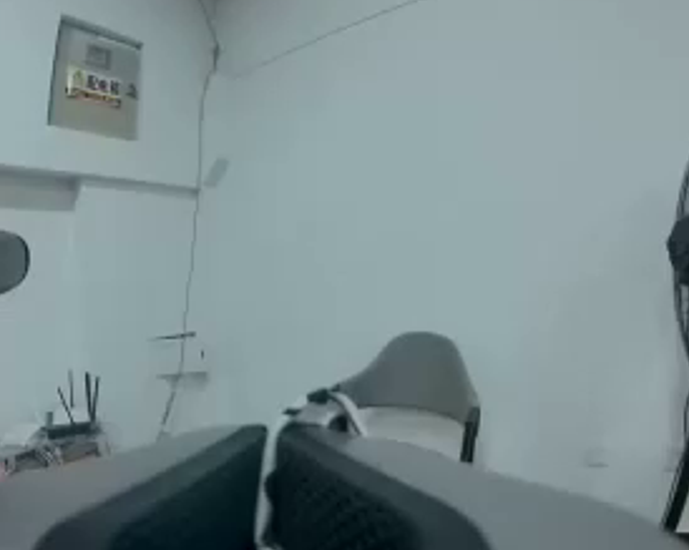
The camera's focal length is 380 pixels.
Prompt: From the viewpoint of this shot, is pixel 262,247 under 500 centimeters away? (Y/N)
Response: Y

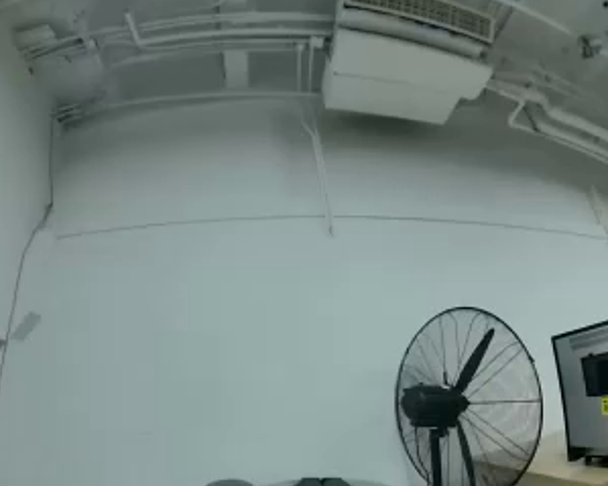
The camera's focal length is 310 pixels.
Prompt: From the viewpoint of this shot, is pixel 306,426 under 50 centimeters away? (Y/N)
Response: N

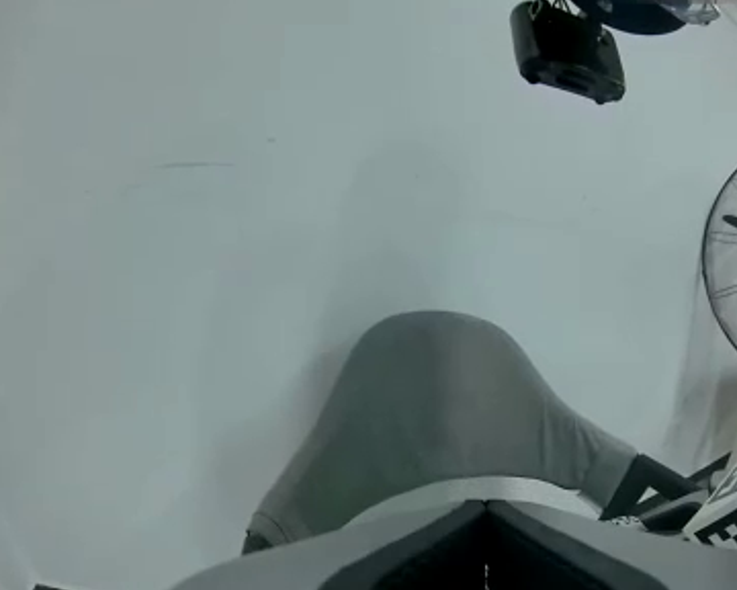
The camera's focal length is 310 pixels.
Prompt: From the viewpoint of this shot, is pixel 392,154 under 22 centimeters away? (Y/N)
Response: N

